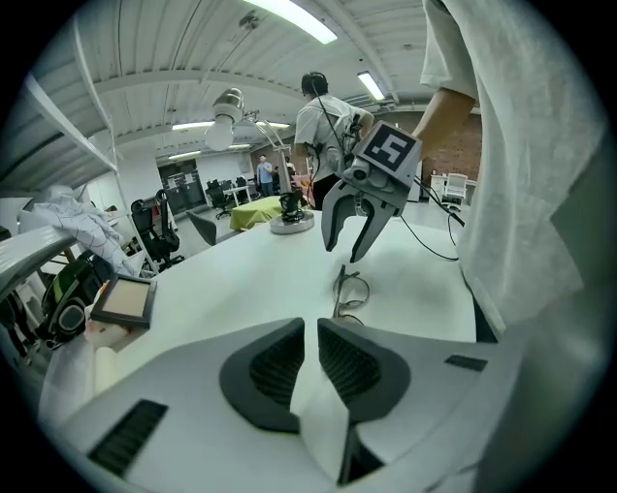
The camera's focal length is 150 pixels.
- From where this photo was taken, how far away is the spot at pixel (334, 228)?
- 21.7 centimeters
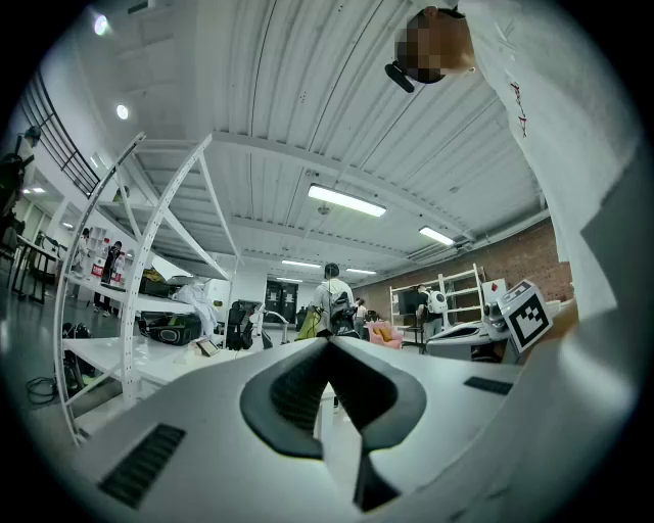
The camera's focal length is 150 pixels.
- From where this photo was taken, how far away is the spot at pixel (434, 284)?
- 400.6 centimeters
